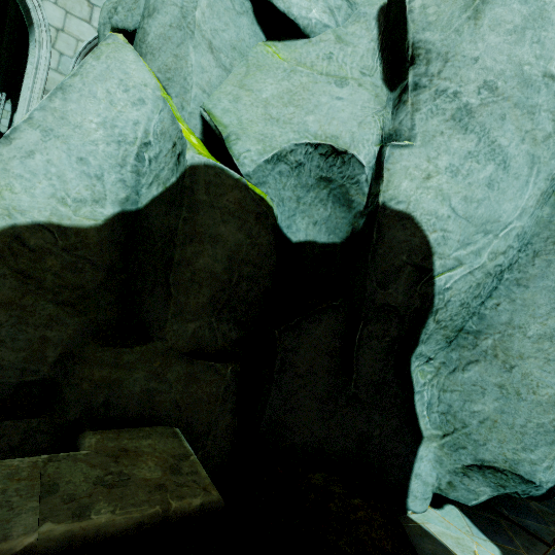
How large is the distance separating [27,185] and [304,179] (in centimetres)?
241

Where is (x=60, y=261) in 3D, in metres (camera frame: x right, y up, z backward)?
(-1.78, 0.13, -2.79)

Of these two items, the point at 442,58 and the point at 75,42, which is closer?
the point at 442,58

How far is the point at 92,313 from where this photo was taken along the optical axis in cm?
285

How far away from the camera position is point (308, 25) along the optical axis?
11.9ft

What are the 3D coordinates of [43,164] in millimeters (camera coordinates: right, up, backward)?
(-1888, 913, -2782)

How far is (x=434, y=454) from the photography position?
3425 millimetres

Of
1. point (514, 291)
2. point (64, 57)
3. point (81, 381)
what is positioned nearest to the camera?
point (81, 381)

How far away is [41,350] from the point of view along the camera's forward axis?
264 centimetres

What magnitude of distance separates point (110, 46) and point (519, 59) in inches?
145

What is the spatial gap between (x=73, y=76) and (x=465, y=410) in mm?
4821

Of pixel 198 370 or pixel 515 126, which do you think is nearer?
pixel 198 370

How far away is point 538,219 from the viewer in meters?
3.26

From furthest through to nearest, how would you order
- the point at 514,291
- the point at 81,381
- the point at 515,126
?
the point at 514,291 > the point at 515,126 > the point at 81,381

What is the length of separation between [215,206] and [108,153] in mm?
1023

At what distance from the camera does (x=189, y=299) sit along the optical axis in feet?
9.51

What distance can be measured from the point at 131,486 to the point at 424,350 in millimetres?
2897

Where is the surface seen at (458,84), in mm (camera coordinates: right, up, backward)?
(1687, 1780, -3039)

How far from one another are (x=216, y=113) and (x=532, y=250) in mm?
3449

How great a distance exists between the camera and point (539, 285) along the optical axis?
10.3 feet

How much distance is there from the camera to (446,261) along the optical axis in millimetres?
3101

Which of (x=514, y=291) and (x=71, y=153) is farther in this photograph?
(x=514, y=291)

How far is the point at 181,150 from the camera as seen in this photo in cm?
302
